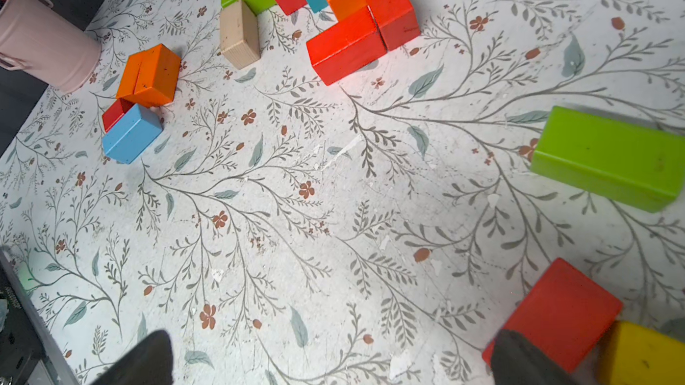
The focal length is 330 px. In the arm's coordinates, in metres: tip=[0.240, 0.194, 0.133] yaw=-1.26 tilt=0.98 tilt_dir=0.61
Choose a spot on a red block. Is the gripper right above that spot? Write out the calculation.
Red block: pixel (347, 46)
Where the gripper would land: (421, 343)
Error right in the image ≈ -0.033 m
Error up in the image ≈ 0.200 m
Image right, in the arm's axes = (cos(yaw), sin(yaw)) = (cos(-1.26), sin(-1.26)) = (0.306, -0.952)
Image up, in the arm's axes = (-sin(yaw), cos(yaw)) = (0.952, 0.306)
Move = error right · image right + error up · image up = -0.033 · (0.306, -0.952) + 0.200 · (0.952, 0.306) = (0.180, 0.093) m
Goal = tip + move = (0.240, 0.194) + (0.180, 0.093) = (0.420, 0.287) m
Distance to move = √(0.180² + 0.093²) = 0.203 m
Lined up (within 0.02 m)? 0.203 ≥ 0.02, so no
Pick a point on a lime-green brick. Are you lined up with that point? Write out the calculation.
Lime-green brick: pixel (615, 159)
Where the gripper would land: (421, 343)
Error right in the image ≈ 0.110 m
Error up in the image ≈ 0.079 m
Image right, in the arm's axes = (cos(yaw), sin(yaw)) = (cos(-1.26), sin(-1.26)) = (0.306, -0.952)
Image up, in the arm's axes = (-sin(yaw), cos(yaw)) = (0.952, 0.306)
Move = error right · image right + error up · image up = 0.110 · (0.306, -0.952) + 0.079 · (0.952, 0.306) = (0.109, -0.081) m
Goal = tip + move = (0.240, 0.194) + (0.109, -0.081) = (0.349, 0.113) m
Distance to move = √(0.109² + (-0.081)²) = 0.136 m
Lined up (within 0.02 m)? 0.136 ≥ 0.02, so no
